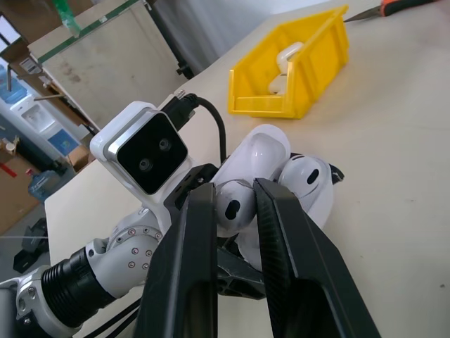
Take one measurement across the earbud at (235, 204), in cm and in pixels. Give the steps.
Physical size ≈ 1.8 cm
Endpoints: (234, 180), (237, 232)
Size in pixels = √((237 − 234)² + (232 − 180)²) = 52 px
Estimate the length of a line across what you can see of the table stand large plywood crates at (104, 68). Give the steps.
Physical size ≈ 43.8 cm
Endpoints: (65, 92), (160, 34)
Size in pixels = √((160 − 65)² + (92 − 34)²) = 111 px
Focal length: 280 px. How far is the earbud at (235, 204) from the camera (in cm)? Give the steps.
Distance from the camera = focal length × physical size / size in pixels = 280 × 1.8 / 52 = 9.7 cm
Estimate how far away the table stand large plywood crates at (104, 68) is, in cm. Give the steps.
Distance from the camera = focal length × physical size / size in pixels = 280 × 43.8 / 111 = 110.5 cm
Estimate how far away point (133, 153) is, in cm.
16.7
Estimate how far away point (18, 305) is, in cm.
21.6
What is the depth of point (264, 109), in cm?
38.8
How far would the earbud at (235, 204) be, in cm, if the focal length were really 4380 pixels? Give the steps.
Distance from the camera = focal length × physical size / size in pixels = 4380 × 1.8 / 52 = 151.6 cm
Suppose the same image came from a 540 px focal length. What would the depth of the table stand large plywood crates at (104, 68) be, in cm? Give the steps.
Distance from the camera = focal length × physical size / size in pixels = 540 × 43.8 / 111 = 213.1 cm
